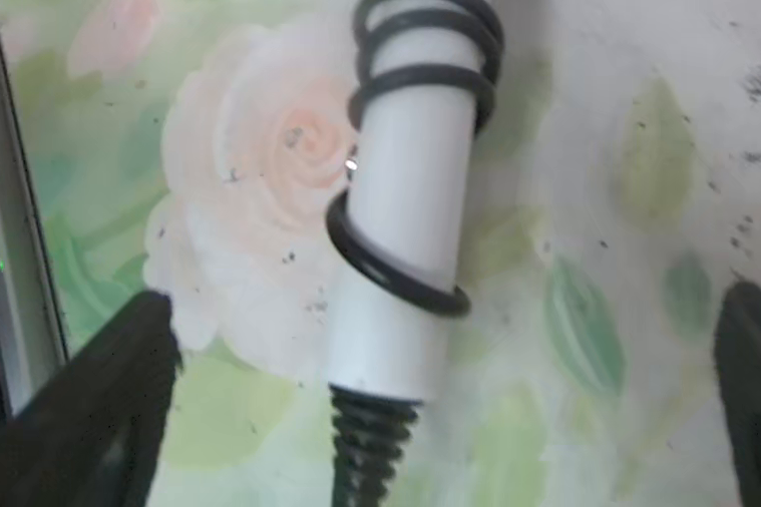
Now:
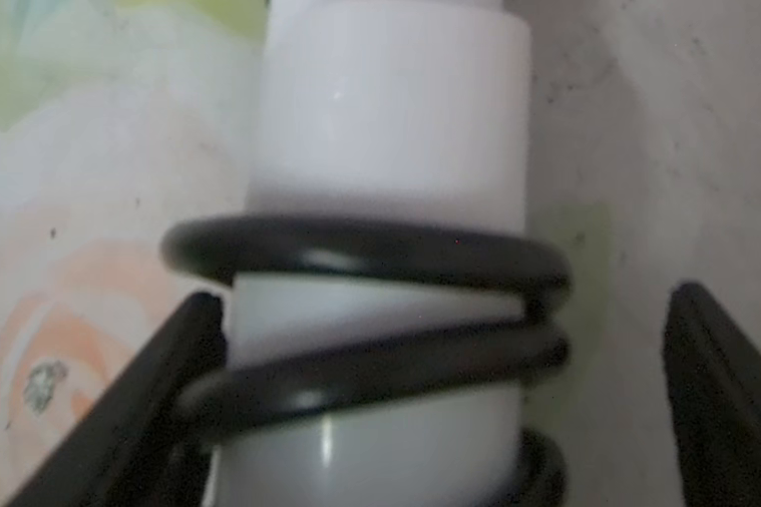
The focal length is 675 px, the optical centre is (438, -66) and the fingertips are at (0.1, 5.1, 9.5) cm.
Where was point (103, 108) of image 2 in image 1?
[317, 19]
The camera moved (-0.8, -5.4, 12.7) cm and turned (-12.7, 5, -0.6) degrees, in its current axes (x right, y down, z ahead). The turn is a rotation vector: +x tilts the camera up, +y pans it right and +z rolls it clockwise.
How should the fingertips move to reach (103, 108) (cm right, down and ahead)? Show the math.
Match in image 1: (317, 19)
Lens distortion: small
Without the rotation = (317, 19) rotated by (12.7, -5, 0.6) degrees = (255, -133)
Parallax in y = -133 - 108 = -241 px
Pixels from centre = -133 - (-66) = -67 px
Depth = (focal length * move down - pixels from centre * move ahead) / parallax = (675 * (-5.4) - (-67) * 12.7) / (-241) = (-3645 - (-850.9)) / (-241) = -2794.1 / (-241) = 11.6 cm
Right of the camera ≈ -5.8 cm
Down from the camera ≈ 2.8 cm
Offset = (right, down, depth) - fingertips = (-5.8, 2.8, 11.6) - (0.1, 5.1, 9.5) = (-5.9, -2.3, 2.1) cm
If I closed now, would that point be between the fingertips? no
